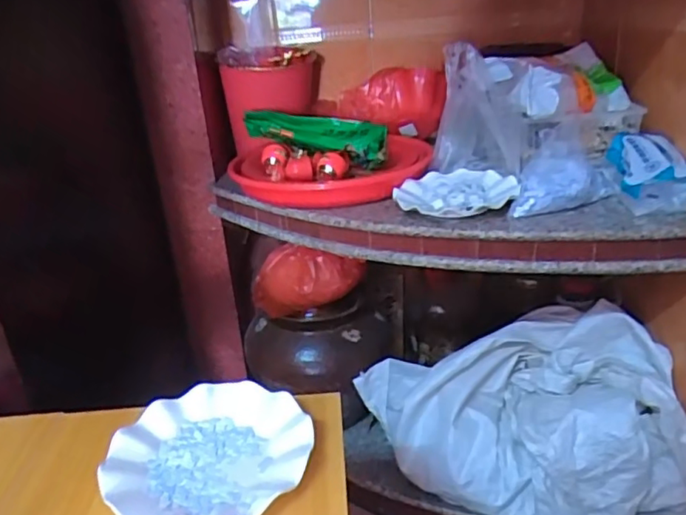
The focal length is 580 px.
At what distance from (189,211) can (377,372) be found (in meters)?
0.487

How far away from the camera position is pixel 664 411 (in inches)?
33.09

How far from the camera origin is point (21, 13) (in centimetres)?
95.0

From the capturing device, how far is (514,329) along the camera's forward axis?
1015mm

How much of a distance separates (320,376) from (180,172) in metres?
0.478

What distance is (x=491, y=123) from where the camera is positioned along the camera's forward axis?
917 millimetres

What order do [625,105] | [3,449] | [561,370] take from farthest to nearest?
1. [561,370]
2. [625,105]
3. [3,449]

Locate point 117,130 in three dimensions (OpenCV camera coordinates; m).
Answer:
(-0.416, -0.234, 1.074)

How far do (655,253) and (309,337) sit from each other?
1.997ft

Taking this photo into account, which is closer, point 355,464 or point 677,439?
point 677,439

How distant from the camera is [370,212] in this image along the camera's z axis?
909mm

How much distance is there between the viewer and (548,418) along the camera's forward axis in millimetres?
903

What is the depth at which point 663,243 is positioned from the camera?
0.759 meters

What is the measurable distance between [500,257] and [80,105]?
30.56 inches

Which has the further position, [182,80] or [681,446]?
[182,80]

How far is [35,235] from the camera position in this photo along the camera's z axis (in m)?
1.199

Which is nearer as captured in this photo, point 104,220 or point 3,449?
point 3,449

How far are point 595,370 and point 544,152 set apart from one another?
0.392m

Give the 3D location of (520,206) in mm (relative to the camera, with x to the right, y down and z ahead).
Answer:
(253, -72, 828)

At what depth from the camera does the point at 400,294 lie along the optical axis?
143.7cm

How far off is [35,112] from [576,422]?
41.51 inches

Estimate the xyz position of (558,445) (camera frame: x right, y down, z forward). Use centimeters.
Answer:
(31.6, 27.6, 85.5)

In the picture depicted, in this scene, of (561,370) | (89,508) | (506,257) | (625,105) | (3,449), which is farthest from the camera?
(561,370)
